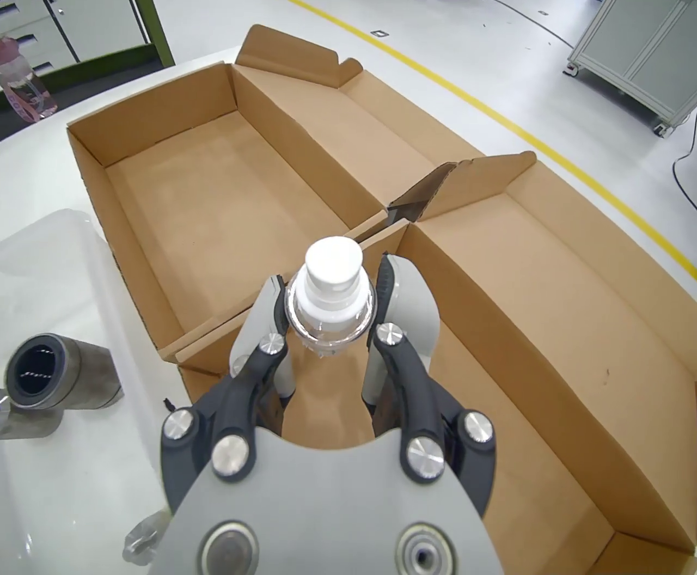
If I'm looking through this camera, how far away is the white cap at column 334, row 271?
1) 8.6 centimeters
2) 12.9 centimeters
1)
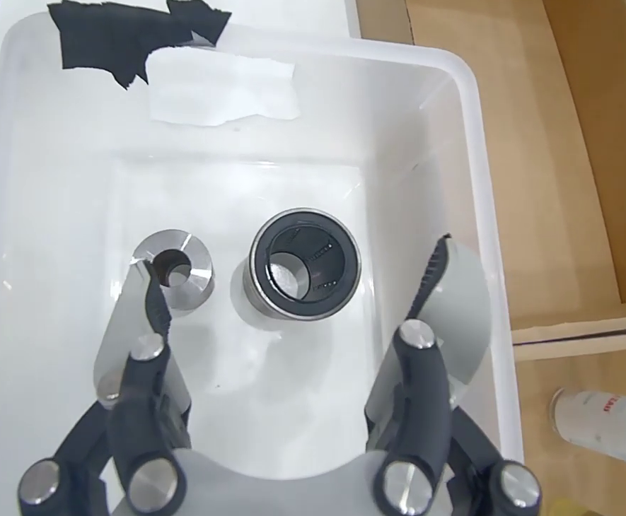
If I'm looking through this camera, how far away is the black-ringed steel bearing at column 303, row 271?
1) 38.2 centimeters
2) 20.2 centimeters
2)
